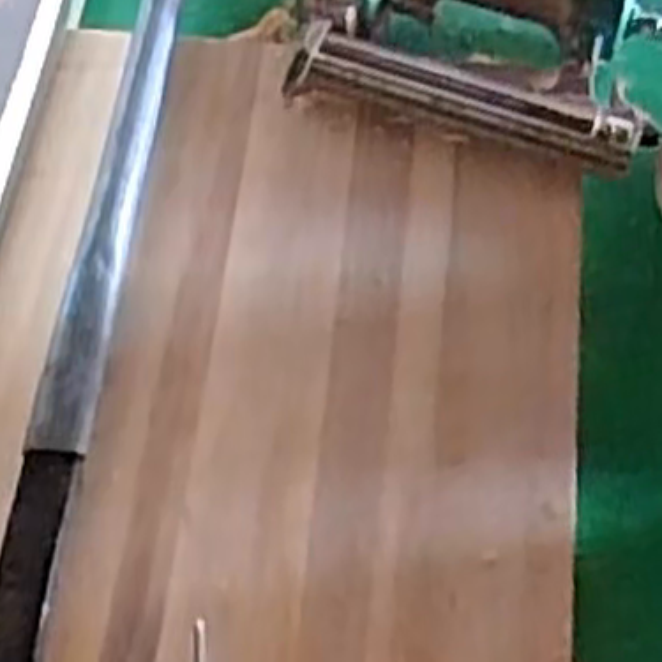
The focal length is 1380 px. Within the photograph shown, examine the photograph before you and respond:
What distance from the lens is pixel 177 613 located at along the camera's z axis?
0.646 metres

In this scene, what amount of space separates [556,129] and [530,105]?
0.070 feet

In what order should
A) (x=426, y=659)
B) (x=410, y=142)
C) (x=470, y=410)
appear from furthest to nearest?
(x=410, y=142) → (x=470, y=410) → (x=426, y=659)

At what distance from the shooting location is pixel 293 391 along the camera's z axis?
0.698 metres

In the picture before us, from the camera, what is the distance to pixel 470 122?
0.768 m

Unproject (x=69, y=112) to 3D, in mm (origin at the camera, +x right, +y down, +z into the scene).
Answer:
(-152, -128, 806)

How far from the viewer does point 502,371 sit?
71.7 cm

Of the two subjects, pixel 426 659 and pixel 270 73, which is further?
pixel 270 73

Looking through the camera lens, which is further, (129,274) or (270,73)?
(270,73)

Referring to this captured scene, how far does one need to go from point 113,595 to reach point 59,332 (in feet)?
0.447

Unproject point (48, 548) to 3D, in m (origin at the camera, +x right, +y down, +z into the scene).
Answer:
(-0.130, 0.100, 0.658)

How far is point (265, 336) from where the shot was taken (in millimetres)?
716

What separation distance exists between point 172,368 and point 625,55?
33.3cm

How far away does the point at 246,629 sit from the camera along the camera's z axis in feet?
2.117

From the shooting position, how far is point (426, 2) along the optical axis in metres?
0.823

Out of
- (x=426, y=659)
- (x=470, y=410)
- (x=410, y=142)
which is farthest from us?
(x=410, y=142)

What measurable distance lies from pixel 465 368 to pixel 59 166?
261 millimetres

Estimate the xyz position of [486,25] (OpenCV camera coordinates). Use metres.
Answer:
(0.095, -0.187, 0.831)

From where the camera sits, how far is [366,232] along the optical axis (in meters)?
0.756

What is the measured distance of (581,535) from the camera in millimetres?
687

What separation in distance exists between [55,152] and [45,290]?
9.3 centimetres

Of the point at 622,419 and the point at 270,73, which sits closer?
the point at 622,419

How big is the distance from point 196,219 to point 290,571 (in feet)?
0.667
